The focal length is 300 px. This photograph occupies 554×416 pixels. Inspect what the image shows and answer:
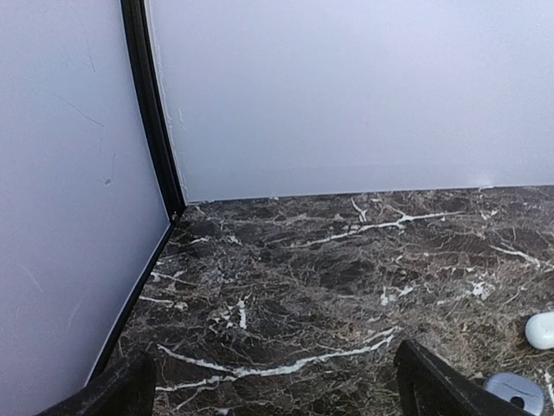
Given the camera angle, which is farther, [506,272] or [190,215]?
[190,215]

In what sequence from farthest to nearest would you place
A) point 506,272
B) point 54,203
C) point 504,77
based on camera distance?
1. point 504,77
2. point 506,272
3. point 54,203

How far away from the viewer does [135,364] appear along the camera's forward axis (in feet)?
0.264

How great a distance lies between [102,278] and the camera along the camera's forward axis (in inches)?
12.71

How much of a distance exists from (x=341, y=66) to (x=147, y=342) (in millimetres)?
457

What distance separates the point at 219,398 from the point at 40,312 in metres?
0.186

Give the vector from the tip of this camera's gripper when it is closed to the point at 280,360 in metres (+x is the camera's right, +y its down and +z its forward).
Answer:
(0.007, 0.080, 0.149)

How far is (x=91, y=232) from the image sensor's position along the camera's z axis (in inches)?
12.36

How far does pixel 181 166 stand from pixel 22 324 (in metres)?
0.388

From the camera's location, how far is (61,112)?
264 mm

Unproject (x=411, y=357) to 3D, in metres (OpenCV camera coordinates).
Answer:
(0.046, 0.048, 0.081)

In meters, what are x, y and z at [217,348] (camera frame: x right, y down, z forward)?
(-0.049, 0.132, 0.257)

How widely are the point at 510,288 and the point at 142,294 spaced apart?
1.446 feet

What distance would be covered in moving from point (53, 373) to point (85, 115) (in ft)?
0.971

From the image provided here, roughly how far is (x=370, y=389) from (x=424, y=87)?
1.464 feet

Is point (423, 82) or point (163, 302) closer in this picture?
point (163, 302)

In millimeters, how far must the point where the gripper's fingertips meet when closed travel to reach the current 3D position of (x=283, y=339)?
183

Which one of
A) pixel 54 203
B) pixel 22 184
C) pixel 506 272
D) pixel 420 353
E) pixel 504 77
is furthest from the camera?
pixel 504 77

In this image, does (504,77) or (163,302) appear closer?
(163,302)

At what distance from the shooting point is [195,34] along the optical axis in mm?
408

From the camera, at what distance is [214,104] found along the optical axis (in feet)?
1.526

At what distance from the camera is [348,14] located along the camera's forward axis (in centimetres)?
37.7

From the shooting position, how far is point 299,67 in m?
0.427

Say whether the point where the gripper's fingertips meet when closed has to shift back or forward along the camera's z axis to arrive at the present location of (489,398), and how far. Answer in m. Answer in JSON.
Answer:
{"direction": "back", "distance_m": 0.044}

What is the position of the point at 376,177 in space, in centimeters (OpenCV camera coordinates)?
(18.9, -5.7, 50.6)

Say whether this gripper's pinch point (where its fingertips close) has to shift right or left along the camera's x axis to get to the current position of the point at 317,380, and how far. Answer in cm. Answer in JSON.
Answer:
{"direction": "right", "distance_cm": 3.7}

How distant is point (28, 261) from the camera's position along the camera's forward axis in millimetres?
210
